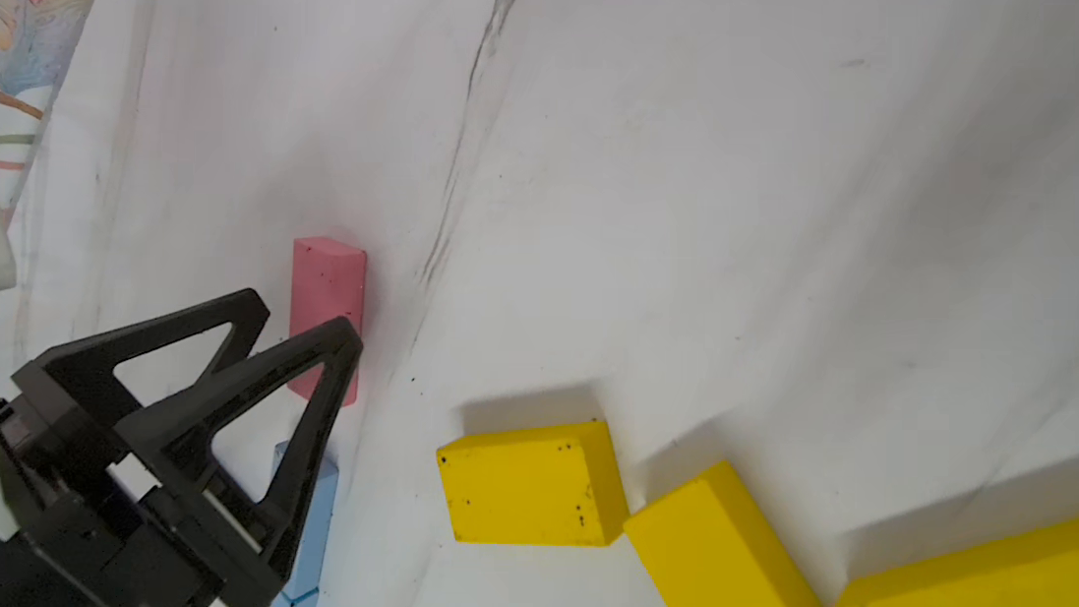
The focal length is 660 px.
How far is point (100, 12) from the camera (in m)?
0.40
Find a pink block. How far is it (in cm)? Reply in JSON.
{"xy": [328, 265], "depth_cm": 26.0}
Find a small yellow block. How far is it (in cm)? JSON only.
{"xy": [531, 486], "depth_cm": 19.9}
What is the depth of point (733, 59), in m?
0.16
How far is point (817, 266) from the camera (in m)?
0.15
